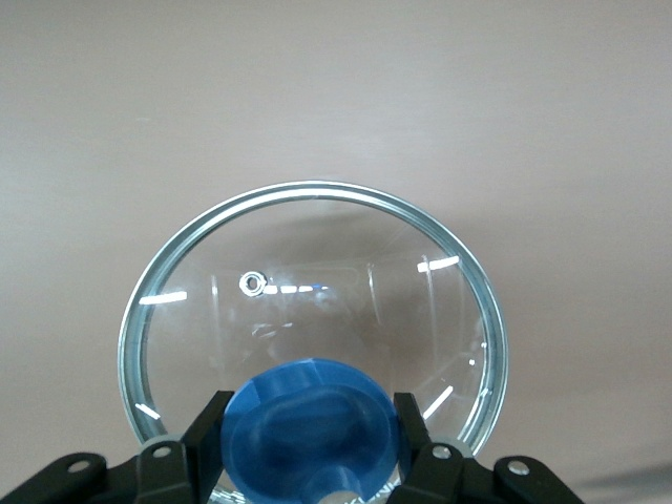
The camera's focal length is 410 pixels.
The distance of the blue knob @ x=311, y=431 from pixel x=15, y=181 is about 351 mm.
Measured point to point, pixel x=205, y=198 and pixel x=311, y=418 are 239 mm apart.
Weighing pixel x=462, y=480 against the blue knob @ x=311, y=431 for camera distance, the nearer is pixel x=462, y=480.
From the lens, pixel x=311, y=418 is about 138 mm away.
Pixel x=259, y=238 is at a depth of 326 mm.
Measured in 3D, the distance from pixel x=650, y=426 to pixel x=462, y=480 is 347 mm.
